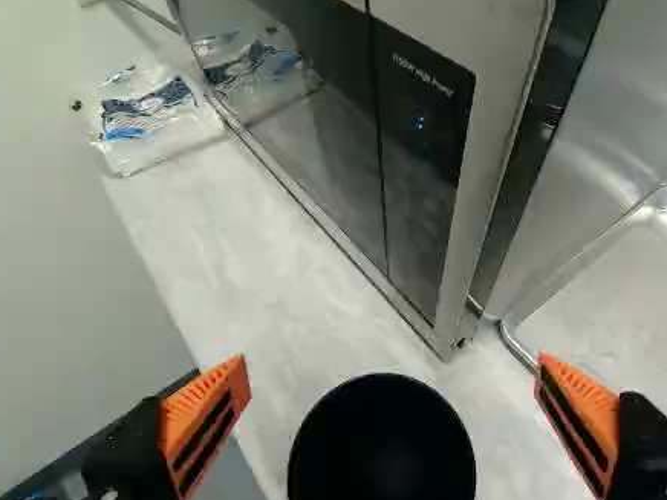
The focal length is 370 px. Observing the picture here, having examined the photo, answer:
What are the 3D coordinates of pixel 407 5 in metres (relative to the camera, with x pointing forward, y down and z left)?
(0.141, -0.091, -0.028)

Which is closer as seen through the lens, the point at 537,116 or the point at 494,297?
the point at 537,116

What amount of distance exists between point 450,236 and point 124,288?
874mm

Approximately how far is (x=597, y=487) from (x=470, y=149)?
0.136 meters

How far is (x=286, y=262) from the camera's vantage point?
451 mm

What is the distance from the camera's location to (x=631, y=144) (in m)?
0.213

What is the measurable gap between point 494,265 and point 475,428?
18.5cm

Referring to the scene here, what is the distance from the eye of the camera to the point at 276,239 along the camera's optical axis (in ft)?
1.557

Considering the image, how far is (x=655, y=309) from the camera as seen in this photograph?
1.098 ft

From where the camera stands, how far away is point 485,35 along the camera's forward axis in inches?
4.58

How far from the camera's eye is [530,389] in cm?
31.4

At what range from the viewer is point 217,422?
0.157 meters

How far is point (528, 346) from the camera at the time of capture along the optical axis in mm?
331

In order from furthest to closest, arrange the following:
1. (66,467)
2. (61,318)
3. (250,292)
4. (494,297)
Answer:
1. (66,467)
2. (61,318)
3. (250,292)
4. (494,297)

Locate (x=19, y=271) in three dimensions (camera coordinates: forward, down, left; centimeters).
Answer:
(74.6, 4.3, 56.6)

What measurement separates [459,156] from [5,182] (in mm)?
746

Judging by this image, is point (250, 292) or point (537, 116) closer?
point (537, 116)

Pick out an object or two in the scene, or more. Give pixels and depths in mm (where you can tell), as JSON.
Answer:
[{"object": "clear plastic package", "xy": [158, 127]}, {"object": "microwave", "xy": [306, 90], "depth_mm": 268}, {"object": "black cup", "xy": [384, 479]}]
